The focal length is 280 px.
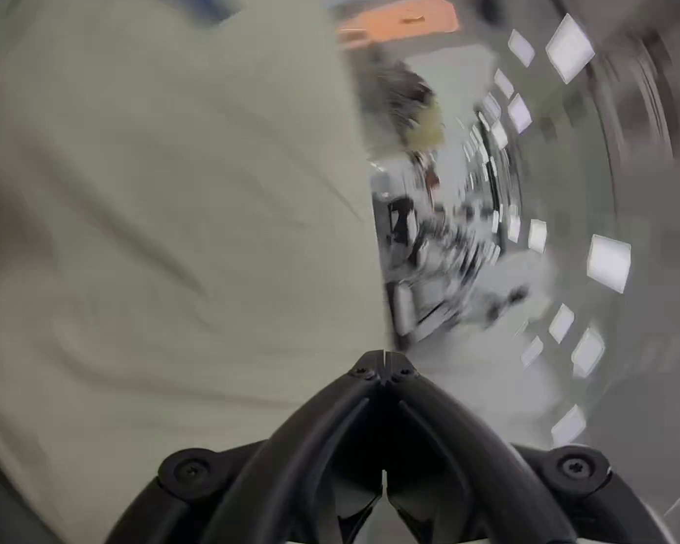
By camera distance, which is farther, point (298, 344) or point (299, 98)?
point (299, 98)

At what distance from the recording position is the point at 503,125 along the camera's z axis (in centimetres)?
633.2

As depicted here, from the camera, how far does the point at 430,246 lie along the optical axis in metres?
5.293

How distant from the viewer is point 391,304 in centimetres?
263.9

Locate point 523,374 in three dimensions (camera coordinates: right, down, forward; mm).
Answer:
(2181, 1343, 2790)

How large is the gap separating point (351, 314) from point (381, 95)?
6.186m

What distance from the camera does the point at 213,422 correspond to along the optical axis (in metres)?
0.254

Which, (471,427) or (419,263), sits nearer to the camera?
(471,427)

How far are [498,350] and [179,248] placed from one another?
422.4 centimetres

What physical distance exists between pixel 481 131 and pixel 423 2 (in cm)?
426.4

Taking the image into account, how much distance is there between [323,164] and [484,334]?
4385 millimetres

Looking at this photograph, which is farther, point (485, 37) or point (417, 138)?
point (417, 138)

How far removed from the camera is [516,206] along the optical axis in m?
6.688

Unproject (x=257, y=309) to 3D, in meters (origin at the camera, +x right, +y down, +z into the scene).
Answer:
(-0.108, 0.050, 0.356)

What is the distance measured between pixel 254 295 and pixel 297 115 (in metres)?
0.364

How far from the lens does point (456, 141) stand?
22.721ft

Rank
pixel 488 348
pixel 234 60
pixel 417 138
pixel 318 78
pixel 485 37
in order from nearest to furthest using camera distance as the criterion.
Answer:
1. pixel 234 60
2. pixel 318 78
3. pixel 488 348
4. pixel 485 37
5. pixel 417 138

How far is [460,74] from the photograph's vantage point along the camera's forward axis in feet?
19.957

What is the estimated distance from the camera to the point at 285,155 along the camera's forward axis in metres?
0.446

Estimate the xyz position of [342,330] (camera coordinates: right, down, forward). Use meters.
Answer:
(0.004, 0.136, 0.641)

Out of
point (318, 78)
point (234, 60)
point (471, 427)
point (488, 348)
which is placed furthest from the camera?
point (488, 348)

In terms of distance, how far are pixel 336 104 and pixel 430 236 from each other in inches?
191.06

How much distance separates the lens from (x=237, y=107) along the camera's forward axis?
32.2 cm
